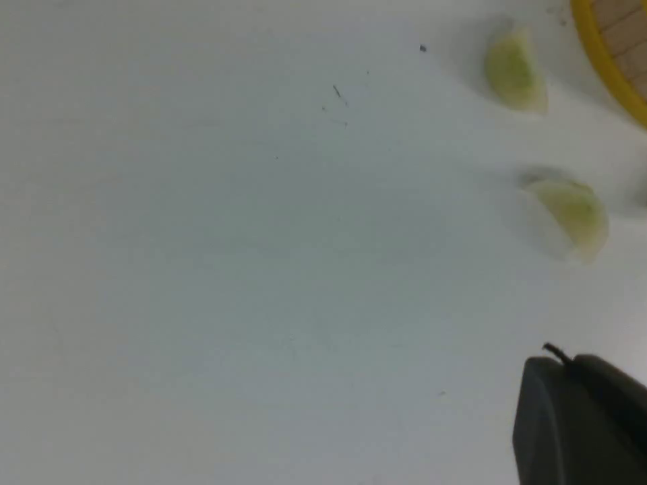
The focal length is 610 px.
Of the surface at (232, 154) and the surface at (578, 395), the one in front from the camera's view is the surface at (578, 395).
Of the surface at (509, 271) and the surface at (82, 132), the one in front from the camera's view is the surface at (82, 132).
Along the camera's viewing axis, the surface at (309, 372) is 31.4 cm out.
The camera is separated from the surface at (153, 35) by 31.6 cm.
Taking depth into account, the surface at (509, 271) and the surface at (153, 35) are 23.5 cm apart.
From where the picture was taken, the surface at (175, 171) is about 30.9 cm away.
